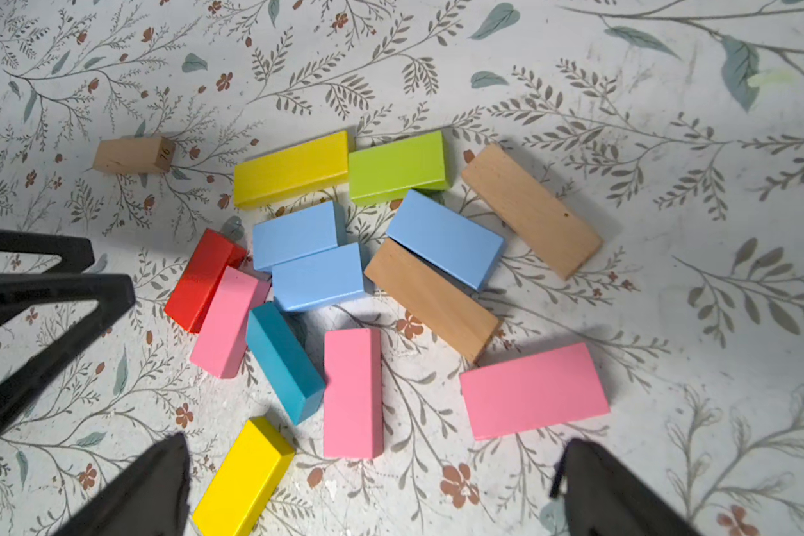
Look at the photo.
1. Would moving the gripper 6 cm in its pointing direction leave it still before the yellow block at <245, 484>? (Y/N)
Y.
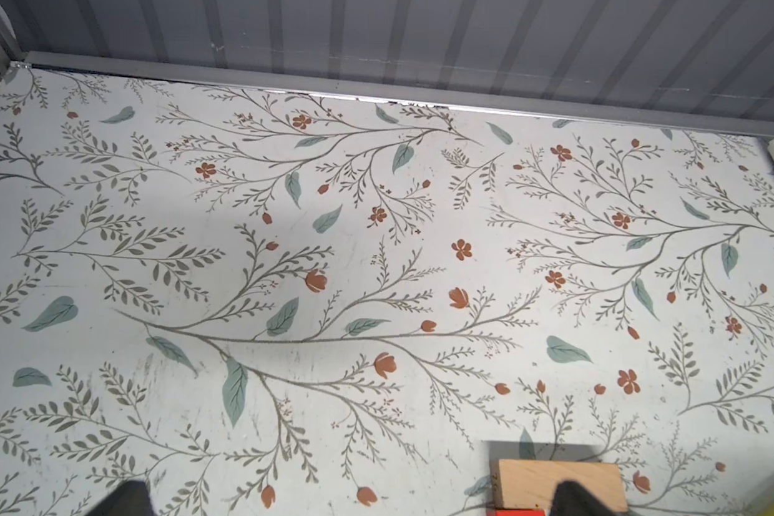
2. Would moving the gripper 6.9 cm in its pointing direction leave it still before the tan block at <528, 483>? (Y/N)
Y.
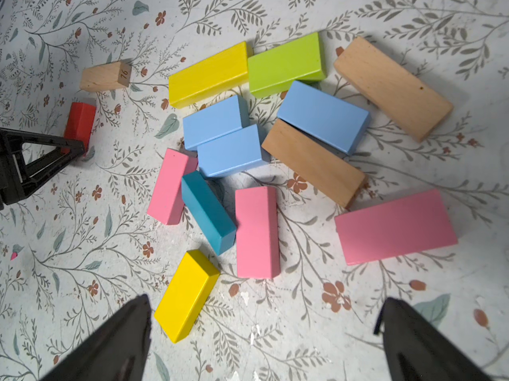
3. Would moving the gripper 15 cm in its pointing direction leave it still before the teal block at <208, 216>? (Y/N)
N.
